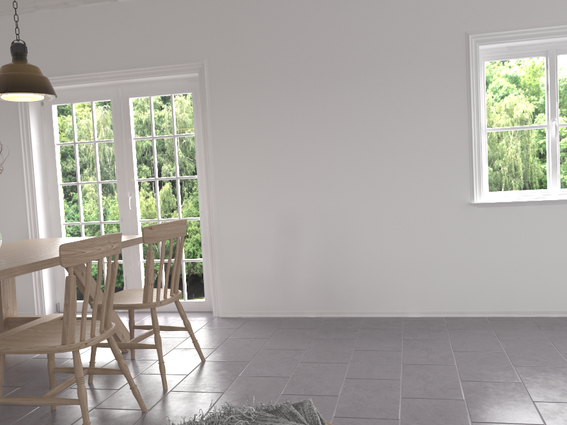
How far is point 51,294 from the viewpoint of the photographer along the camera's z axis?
5158 millimetres

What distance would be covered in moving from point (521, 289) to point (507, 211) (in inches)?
23.1

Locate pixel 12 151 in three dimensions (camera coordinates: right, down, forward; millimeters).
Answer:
(-2375, -532, 4989)

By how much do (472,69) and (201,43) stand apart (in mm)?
2101

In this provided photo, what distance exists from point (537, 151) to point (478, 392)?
7.24 ft

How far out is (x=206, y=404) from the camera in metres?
2.83

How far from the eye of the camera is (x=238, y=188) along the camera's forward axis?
4.57 metres

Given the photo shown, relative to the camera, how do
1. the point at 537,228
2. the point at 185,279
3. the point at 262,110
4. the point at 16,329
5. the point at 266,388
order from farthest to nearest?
the point at 185,279, the point at 262,110, the point at 537,228, the point at 16,329, the point at 266,388

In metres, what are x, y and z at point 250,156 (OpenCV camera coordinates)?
(-0.27, -0.44, 4.53)

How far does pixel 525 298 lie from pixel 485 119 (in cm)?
137

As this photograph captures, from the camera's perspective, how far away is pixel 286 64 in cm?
442

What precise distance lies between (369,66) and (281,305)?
6.53 ft

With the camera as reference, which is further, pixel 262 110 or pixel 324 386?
pixel 262 110

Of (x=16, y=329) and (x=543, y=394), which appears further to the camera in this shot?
(x=16, y=329)

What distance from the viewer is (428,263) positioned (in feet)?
14.1

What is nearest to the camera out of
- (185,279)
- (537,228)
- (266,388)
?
(266,388)

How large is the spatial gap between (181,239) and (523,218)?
97.3 inches

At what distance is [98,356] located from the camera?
148 inches

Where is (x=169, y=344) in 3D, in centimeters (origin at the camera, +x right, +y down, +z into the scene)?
(-79, 92, 393)

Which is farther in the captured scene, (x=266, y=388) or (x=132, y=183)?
(x=132, y=183)

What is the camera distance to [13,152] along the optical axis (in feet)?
16.4

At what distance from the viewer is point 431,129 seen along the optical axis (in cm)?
422

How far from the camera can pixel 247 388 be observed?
301 centimetres
